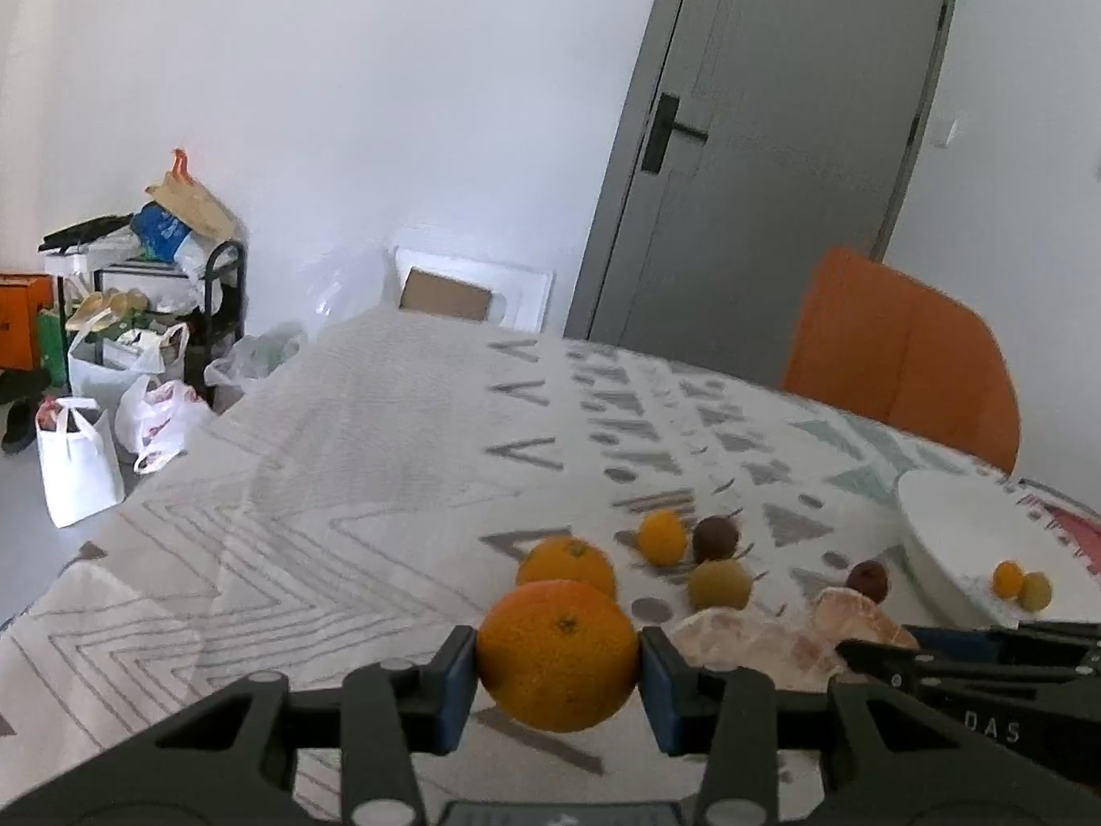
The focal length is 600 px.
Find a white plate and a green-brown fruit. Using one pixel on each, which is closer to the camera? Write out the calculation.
White plate: at (964, 524), depth ≈ 36.7 cm
Green-brown fruit: at (717, 583), depth ≈ 24.9 cm
Depths: 24.9 < 36.7
Closer: green-brown fruit
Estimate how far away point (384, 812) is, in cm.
6.0
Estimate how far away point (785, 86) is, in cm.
132.0
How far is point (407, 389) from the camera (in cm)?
37.0
